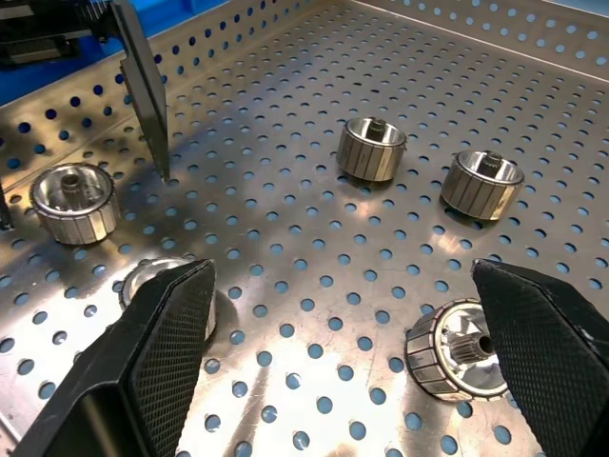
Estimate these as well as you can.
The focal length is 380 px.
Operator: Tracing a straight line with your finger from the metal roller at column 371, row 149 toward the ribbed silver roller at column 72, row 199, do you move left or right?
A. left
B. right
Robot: A. left
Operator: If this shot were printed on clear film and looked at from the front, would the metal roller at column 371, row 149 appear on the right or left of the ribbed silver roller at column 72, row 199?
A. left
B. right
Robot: B. right
